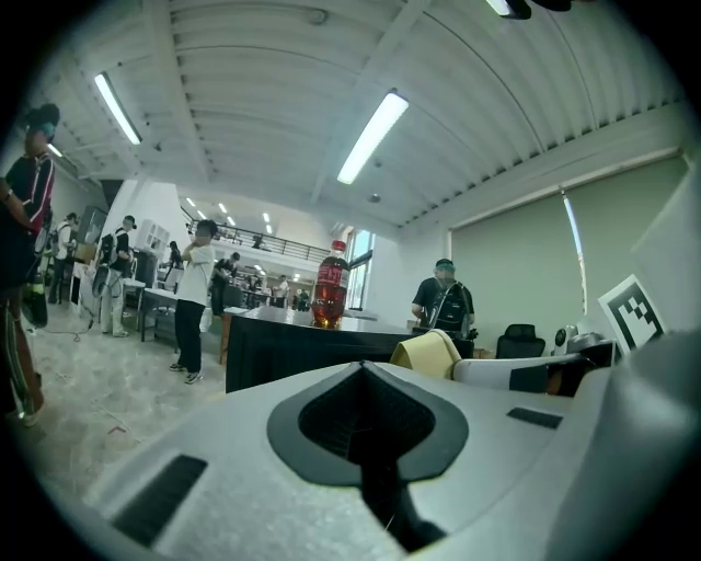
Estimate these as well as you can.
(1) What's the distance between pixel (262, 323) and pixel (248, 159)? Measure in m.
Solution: roughly 2.79 m
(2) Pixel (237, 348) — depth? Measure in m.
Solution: roughly 0.17 m
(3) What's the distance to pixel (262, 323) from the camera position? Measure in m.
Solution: roughly 0.19 m
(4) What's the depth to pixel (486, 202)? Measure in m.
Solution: roughly 1.72 m
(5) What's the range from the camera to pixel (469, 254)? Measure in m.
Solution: roughly 2.17 m
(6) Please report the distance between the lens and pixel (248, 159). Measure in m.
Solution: roughly 1.82 m
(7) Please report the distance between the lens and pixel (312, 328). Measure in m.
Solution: roughly 0.21 m
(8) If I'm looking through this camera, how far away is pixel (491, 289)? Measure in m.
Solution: roughly 1.84 m
